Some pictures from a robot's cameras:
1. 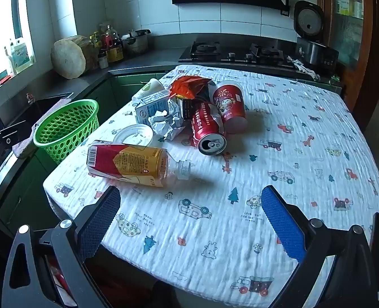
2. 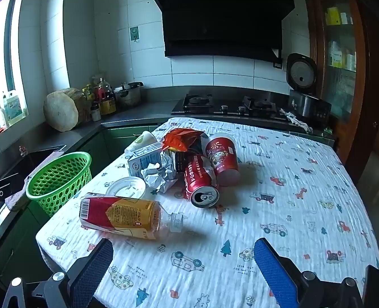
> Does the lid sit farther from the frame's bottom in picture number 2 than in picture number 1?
no
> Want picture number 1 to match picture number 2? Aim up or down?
up
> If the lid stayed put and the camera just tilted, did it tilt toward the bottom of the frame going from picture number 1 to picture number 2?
no
